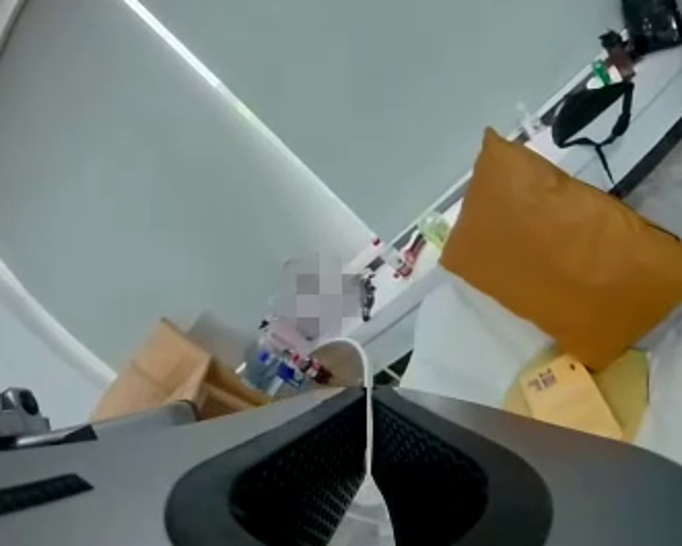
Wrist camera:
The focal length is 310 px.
Operator: Between the surface at (250, 378) and the surface at (487, 69), what's closest to the camera?
Robot: I'd say the surface at (487, 69).
Operator: Estimate depth: the surface at (396, 17).
Robot: Estimated at 89.6 centimetres.
Operator: What's the distance from my viewpoint to the surface at (101, 165)?
Robot: Roughly 118.7 centimetres from the viewpoint.
Operator: Please tell me whether the surface at (450, 1) or the surface at (314, 200) is farther from the camera.
Robot: The surface at (314, 200) is further away.
Operator: What's the distance to the surface at (446, 223) from the camera position?
Robot: 112.1 centimetres from the camera.
Operator: I need the actual distance from the surface at (446, 223) to the surface at (396, 17), not the on-screen one.
Robot: It comes to 79.8 centimetres.
